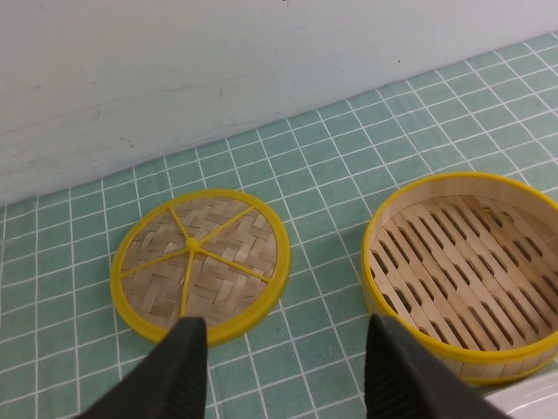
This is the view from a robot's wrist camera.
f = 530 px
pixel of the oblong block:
not in frame
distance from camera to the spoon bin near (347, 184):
spoon bin not visible
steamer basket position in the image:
(478, 350)
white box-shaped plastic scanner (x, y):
no white box-shaped plastic scanner in this image
